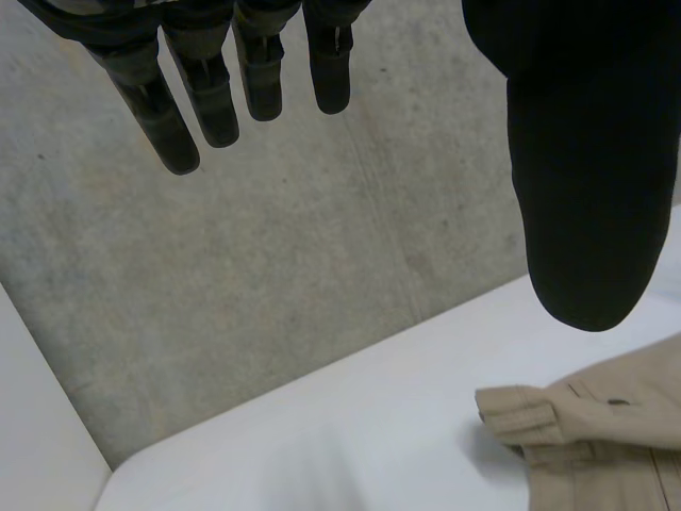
Depth reading at pixel (x=292, y=113) (inches)? Roughly 25.6 inches
what is distance of pixel (x=266, y=445) to the camera
(in inches) Roughly 22.0 inches
How far does pixel (x=112, y=475) lie from the point of view of this shot (inches)? Roughly 25.2 inches
i need the depth for pixel (x=45, y=51)
(in inches) Roughly 22.4 inches
Work out how far pixel (x=366, y=75) is from the camera's viewpoint. (in inches) Roughly 26.2 inches
What is the distance between the camera and pixel (x=237, y=185) (inches)? Roughly 25.6 inches
